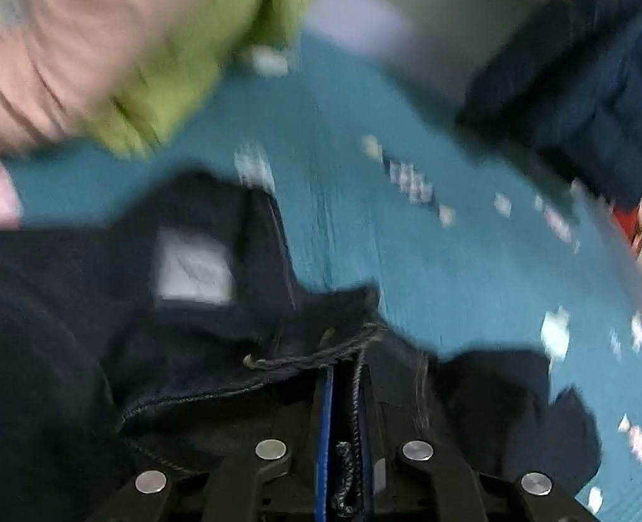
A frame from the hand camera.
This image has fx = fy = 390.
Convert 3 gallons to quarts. 12 quarts
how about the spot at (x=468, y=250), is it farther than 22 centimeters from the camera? yes
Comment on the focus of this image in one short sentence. The image is blurry, especially toward the top, while the gripper's screws look fairly sharp.
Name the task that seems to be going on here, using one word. Sorting
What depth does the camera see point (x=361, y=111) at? about 56.0 centimeters
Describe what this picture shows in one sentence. A black gripper at the bottom edge is at a dark garment on a teal surface scattered with small scraps, with pink, green and dark navy fabric near the top corners.
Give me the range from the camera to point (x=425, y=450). about 7.4 centimeters
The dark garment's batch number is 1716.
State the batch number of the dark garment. 1716
